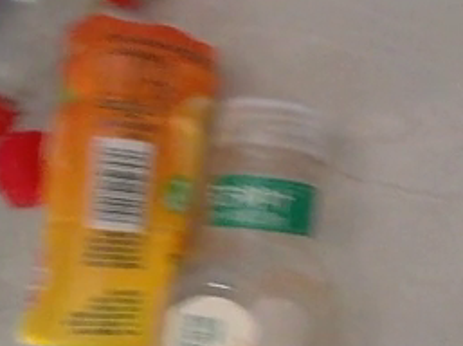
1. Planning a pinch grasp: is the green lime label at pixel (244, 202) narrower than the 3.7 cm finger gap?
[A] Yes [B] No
A
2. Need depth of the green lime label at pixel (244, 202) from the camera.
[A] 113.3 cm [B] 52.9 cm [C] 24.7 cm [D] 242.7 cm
C
